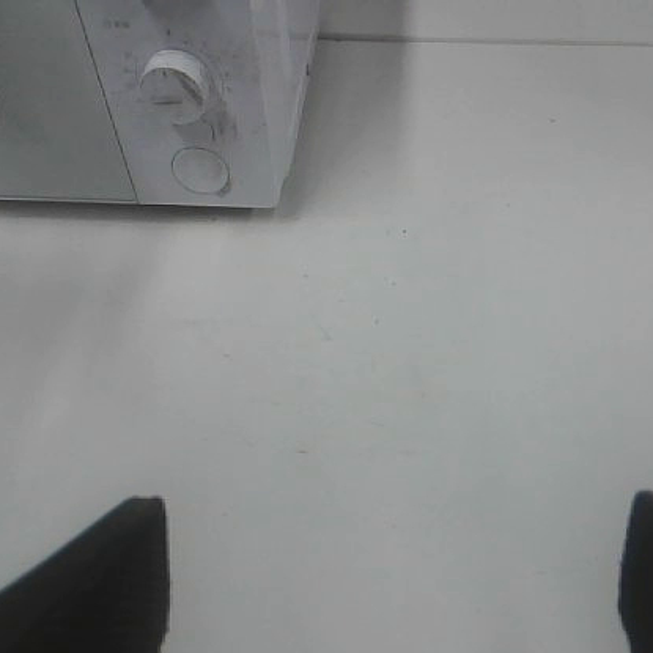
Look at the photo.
Question: Is the microwave at (52, 93) to the gripper's left or to its right?
Answer: From what I can see, left.

Question: What's the forward offset of the microwave at (52, 93) from the fingertips along the tool axis?
Answer: 385 mm forward.

Question: Relative to the claw's center line in the wrist camera, how far up or down is the microwave at (52, 93)?
Answer: 46 mm up in the wrist view.

